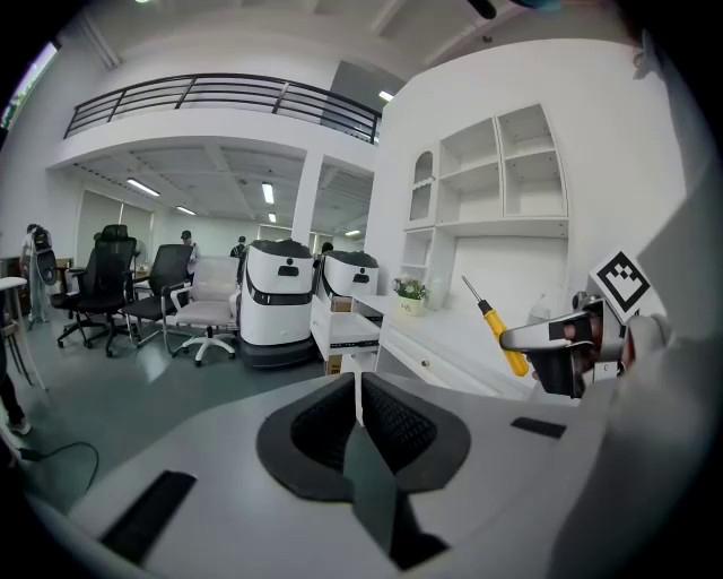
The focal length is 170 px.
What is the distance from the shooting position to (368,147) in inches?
83.25

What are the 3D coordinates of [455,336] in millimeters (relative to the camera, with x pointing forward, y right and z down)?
(560, 352, 166)

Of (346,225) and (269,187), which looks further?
(346,225)

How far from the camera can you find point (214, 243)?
148.08 inches

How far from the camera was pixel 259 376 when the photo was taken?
115.5 cm

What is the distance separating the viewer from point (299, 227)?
1.949 meters

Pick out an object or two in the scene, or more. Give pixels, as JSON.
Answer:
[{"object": "screwdriver", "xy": [516, 362]}]

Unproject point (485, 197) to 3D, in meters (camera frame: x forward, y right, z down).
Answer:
(0.864, 0.808, -0.598)

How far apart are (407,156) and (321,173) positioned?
74.24 inches

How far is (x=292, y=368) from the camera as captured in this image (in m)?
1.351

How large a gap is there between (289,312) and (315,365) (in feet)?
1.795

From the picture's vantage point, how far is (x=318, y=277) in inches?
67.09

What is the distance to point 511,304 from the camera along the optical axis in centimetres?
73.9

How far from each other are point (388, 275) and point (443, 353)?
136.0 cm

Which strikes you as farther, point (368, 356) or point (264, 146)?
point (264, 146)

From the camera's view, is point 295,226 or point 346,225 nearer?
point 295,226

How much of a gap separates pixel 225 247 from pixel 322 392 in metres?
5.484

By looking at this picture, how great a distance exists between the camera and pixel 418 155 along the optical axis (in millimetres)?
1058
